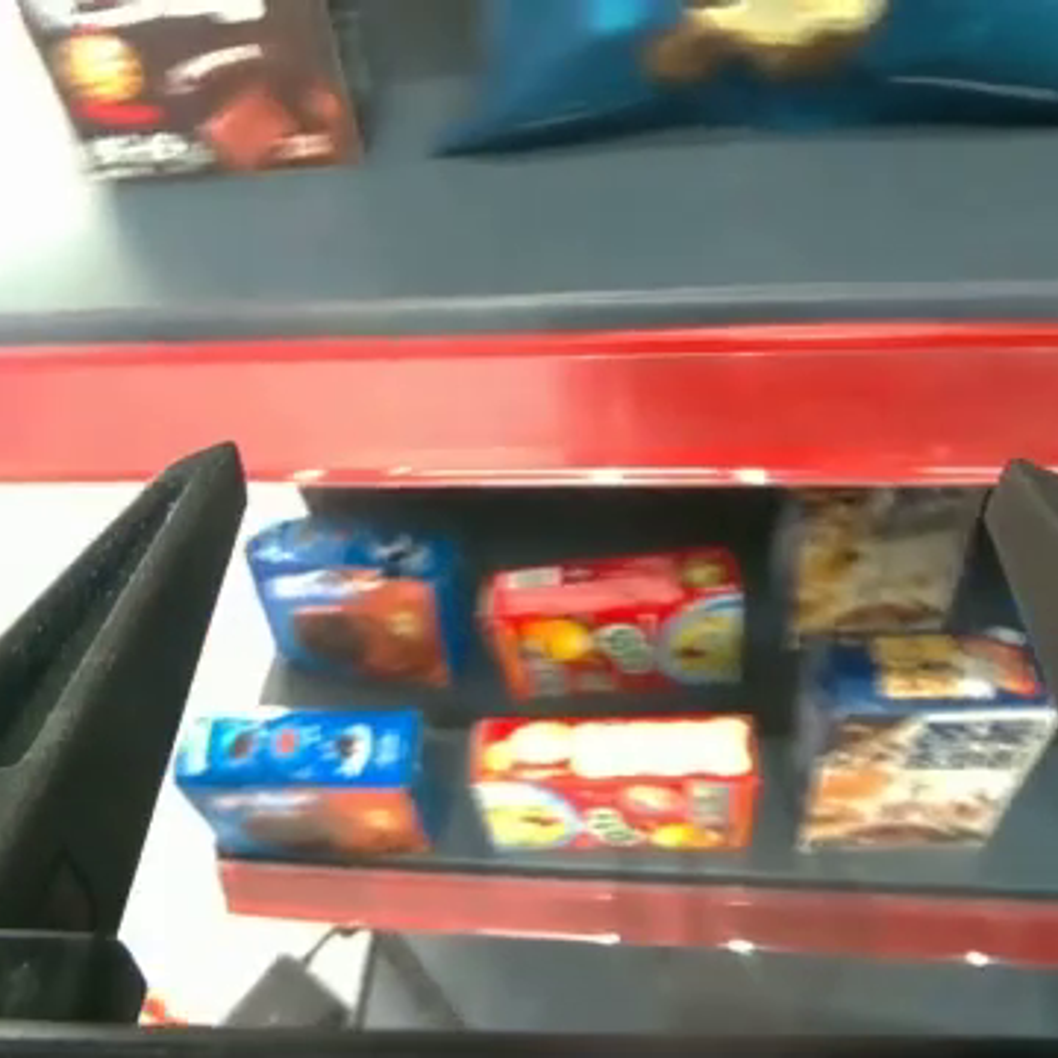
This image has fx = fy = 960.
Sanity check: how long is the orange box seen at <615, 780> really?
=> 15.7 centimeters
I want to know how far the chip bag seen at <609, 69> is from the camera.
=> 26.5 centimeters
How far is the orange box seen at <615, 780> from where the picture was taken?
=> 52.6 centimeters
